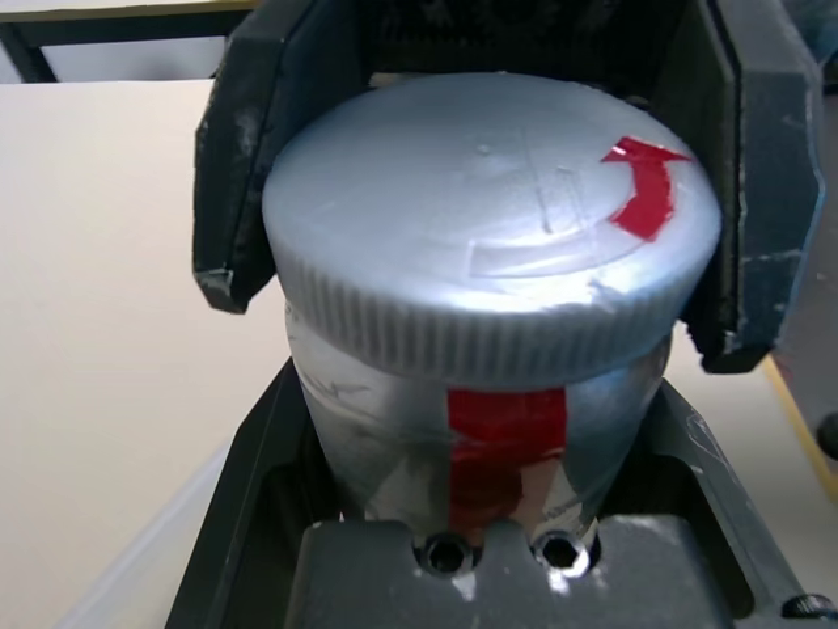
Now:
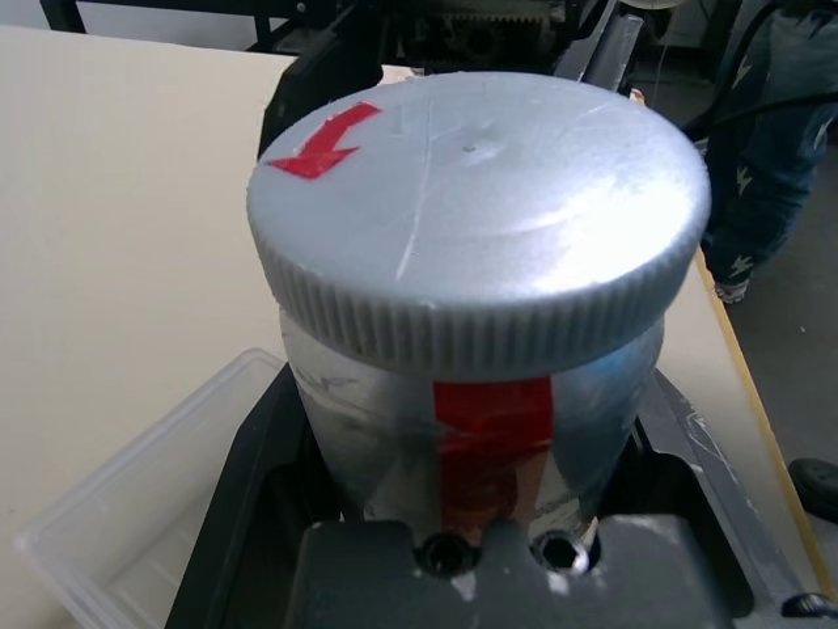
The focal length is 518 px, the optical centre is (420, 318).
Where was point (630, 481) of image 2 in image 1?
on the gripper
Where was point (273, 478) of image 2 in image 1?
on the gripper
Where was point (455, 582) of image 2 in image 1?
on the gripper
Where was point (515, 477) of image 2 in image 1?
on the gripper
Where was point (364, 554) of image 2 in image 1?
on the gripper
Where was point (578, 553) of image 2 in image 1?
on the gripper
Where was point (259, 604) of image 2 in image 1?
on the gripper
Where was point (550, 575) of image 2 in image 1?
on the gripper
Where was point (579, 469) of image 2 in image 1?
on the gripper
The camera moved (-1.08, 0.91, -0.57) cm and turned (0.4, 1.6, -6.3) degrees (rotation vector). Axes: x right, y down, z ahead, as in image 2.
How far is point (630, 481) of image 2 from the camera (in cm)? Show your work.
Same point in image 1: it moves with the camera, so can't triangulate
Depth: about 8.5 cm
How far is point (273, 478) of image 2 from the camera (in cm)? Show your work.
Same point in image 1: it moves with the camera, so can't triangulate
Depth: about 7.9 cm
